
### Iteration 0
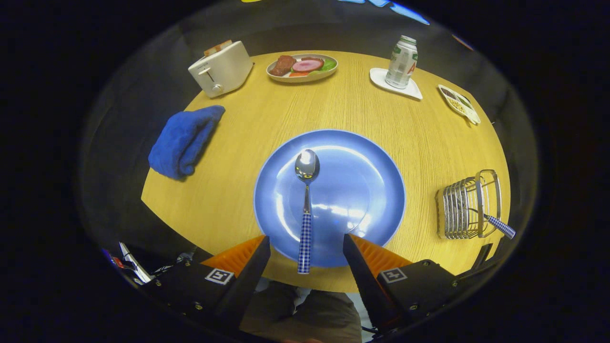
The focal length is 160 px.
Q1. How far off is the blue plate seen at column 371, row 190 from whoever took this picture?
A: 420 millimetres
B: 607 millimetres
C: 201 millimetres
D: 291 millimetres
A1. C


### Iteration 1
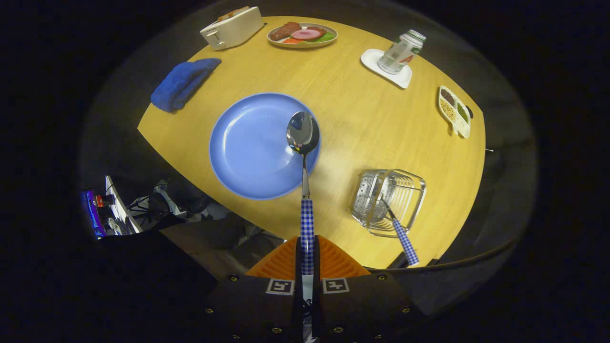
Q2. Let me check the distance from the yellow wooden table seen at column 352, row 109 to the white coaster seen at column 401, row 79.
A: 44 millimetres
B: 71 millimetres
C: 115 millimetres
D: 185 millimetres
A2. D

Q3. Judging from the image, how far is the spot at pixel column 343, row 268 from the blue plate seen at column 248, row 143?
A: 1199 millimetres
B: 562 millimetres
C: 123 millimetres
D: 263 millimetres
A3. D

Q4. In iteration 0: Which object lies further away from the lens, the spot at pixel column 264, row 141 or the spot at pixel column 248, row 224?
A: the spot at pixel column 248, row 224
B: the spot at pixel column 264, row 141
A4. B

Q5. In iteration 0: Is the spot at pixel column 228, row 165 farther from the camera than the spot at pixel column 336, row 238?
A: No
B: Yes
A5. B

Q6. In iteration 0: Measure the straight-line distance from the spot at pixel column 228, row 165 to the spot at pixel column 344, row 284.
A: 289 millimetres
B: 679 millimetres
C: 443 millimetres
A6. A

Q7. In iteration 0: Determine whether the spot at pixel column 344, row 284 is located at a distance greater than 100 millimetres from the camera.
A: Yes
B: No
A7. A

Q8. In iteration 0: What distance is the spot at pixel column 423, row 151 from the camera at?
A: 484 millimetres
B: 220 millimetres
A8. B

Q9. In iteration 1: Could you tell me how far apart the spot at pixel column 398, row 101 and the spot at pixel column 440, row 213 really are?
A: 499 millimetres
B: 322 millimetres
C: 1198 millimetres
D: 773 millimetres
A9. B

